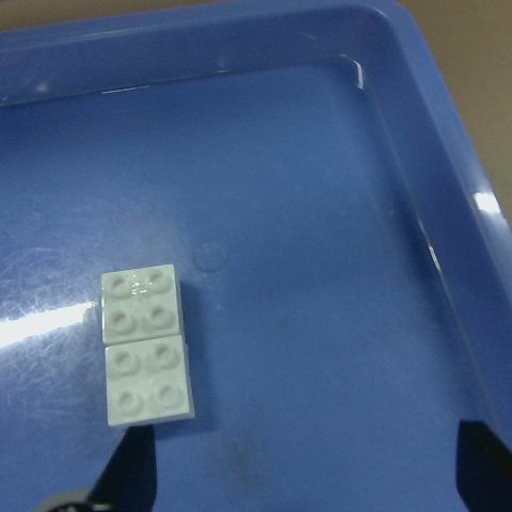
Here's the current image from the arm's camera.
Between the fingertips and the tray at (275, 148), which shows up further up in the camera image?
The tray at (275, 148).
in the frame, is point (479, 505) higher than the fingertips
No.
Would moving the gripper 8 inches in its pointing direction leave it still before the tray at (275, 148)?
No.
